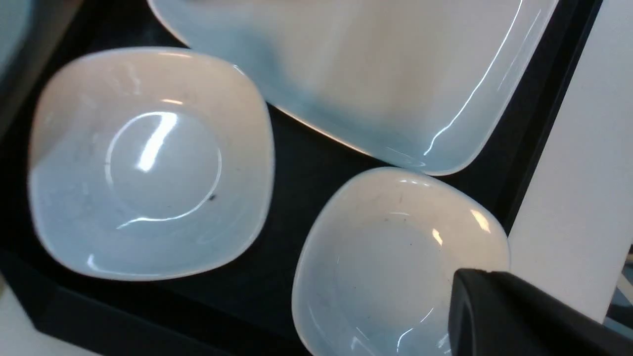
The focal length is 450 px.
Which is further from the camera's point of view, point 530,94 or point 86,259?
point 530,94

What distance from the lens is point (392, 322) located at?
0.927 ft

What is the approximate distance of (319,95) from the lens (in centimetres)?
27.9

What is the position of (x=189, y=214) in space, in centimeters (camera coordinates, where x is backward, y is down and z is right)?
(-26.3, 1.8, -7.5)

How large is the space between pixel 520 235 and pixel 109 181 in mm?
262

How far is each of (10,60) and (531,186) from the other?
0.30 m

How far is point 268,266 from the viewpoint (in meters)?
0.27

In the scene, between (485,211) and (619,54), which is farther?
(619,54)

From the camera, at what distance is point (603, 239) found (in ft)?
1.03

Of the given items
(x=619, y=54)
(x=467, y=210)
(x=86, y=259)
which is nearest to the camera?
(x=86, y=259)

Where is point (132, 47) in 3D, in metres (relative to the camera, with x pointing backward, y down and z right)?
(-0.262, -0.079, -0.108)

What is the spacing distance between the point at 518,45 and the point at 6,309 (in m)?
0.35

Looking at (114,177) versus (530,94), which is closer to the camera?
(114,177)

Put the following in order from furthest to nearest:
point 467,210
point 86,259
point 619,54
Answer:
point 619,54
point 467,210
point 86,259

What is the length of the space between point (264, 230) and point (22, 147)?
14.2 centimetres

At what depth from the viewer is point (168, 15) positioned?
0.26 m

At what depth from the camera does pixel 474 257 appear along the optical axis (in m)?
0.28

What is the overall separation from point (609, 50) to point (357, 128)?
7.60 inches

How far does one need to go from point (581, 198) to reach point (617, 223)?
0.113ft

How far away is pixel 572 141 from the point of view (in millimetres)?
310

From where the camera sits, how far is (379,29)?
0.943 ft

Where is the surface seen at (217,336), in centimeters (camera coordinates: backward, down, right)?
(-25.2, 8.6, -5.6)

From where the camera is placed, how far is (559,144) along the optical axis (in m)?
0.31
